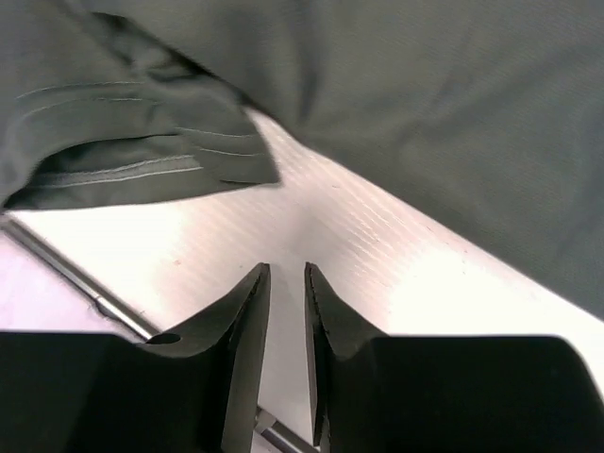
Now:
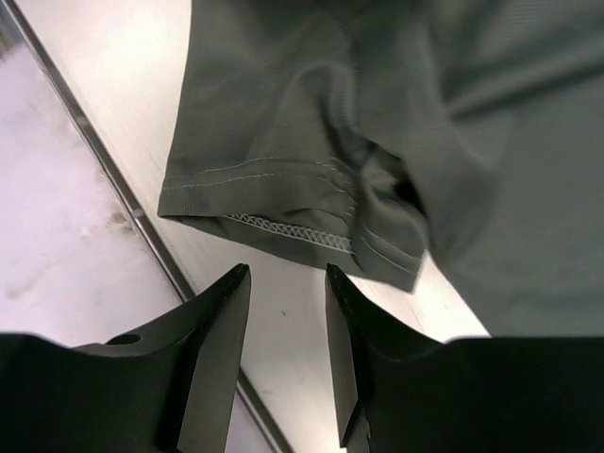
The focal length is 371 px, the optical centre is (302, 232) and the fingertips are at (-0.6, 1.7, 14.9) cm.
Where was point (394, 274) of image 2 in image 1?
[249, 166]
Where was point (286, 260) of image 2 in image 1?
[150, 203]
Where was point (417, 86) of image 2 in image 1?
out of view
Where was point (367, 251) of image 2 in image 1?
[206, 156]
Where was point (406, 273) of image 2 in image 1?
[258, 158]
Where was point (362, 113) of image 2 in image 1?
out of view
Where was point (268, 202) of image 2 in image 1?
[96, 146]
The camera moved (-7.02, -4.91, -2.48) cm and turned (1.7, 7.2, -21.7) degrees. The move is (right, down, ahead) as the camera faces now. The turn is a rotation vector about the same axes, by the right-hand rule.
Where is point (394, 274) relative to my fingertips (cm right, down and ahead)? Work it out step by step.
Same point in image 1: (249, 166)
Lens distortion: small
Without the rotation = (249, 166) rotated by (-1.7, -7.2, 21.7) degrees = (229, 152)
Disparity in x = 229 - 394 = -165 px
Pixels from centre = 229 - 302 = -73 px
Depth = (focal length · move right - pixels from centre · move ahead) / disparity = (371 · (-7.02) - (-73) · (-2.48)) / (-165) = (-2604.42 - 181.04) / (-165) = -2785.46 / (-165) = 16.9 cm
Right of the camera = (x - centre x) · depth / focal length = (394 - 302) · 16.9 / 371 = 4.2 cm
Down from the camera = (y - centre y) · depth / focal length = (274 - 232) · 16.9 / 371 = 1.9 cm
Offset = (right, down, depth) - fingertips = (4.2, 1.9, 16.9) - (-0.6, 1.7, 14.9) = (4.8, 0.2, 2.0) cm
Would closing now pinch that exact spot? maybe
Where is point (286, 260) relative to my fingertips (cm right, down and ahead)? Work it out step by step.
Same point in image 1: (150, 203)
Lens distortion: small
Without the rotation = (150, 203) rotated by (-1.7, -7.2, 21.7) degrees = (115, 146)
Disparity in x = 115 - 286 = -171 px
Pixels from centre = 115 - 302 = -187 px
Depth = (focal length · move right - pixels from centre · move ahead) / disparity = (371 · (-7.02) - (-187) · (-2.48)) / (-171) = (-2604.42 - 463.76) / (-171) = -3068.18 / (-171) = 17.9 cm
Right of the camera = (x - centre x) · depth / focal length = (286 - 302) · 17.9 / 371 = -0.8 cm
Down from the camera = (y - centre y) · depth / focal length = (260 - 232) · 17.9 / 371 = 1.4 cm
Offset = (right, down, depth) - fingertips = (-0.8, 1.4, 17.9) - (-0.6, 1.7, 14.9) = (-0.2, -0.3, 3.0) cm
Would closing now pinch that exact spot? no
